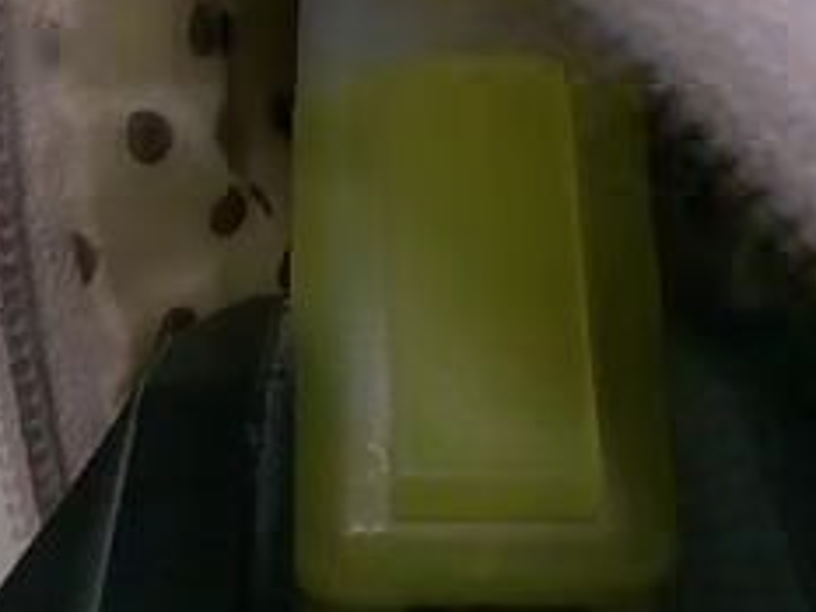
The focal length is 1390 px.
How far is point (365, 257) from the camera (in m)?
0.086
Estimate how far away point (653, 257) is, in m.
0.085
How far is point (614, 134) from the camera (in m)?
0.088
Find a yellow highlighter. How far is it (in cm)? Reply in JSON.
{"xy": [485, 463], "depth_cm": 8.1}
